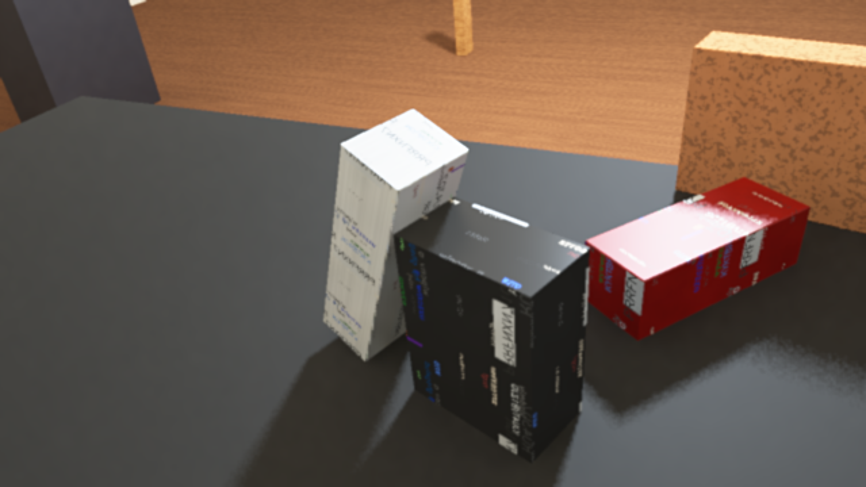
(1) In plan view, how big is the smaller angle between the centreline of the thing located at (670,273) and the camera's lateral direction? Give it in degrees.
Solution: 29
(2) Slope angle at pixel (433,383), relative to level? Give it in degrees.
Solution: 90
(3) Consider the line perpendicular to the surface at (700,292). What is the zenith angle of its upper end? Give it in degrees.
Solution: 90
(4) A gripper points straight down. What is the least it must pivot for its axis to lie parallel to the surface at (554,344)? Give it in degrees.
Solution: 0
